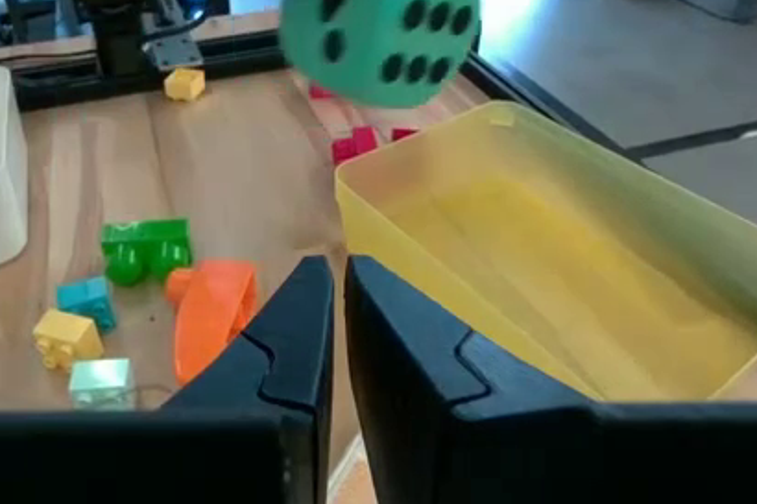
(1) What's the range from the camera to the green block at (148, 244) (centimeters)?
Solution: approx. 43.0 centimeters
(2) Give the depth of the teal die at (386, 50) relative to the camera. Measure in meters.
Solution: approx. 0.294 meters
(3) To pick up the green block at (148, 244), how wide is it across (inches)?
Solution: approx. 1.4 inches
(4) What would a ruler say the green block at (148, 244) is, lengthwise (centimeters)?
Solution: approx. 5.9 centimeters
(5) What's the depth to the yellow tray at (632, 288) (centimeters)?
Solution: approx. 41.8 centimeters
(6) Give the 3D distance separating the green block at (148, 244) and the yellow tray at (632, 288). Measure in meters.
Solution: approx. 0.342 meters
